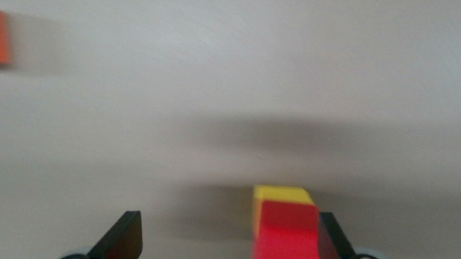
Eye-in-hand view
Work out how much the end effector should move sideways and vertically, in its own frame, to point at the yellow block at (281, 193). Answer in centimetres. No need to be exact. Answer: Right: 4 cm, then down: 3 cm.
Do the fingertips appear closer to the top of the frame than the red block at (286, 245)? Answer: Yes.
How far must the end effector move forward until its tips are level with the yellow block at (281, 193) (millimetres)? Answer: Approximately 121 mm.
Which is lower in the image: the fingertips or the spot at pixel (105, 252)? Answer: The spot at pixel (105, 252).
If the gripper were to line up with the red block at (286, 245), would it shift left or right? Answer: Right.
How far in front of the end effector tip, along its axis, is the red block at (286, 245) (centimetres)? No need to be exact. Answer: Approximately 4 cm.
